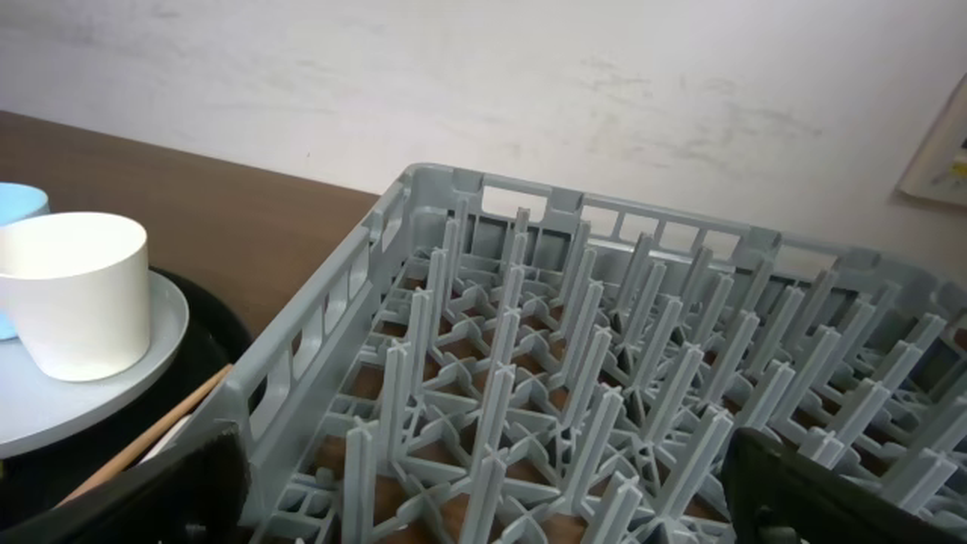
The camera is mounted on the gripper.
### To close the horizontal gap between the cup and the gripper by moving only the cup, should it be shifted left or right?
right

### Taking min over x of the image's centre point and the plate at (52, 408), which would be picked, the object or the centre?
the object

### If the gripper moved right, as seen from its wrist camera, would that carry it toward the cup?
no

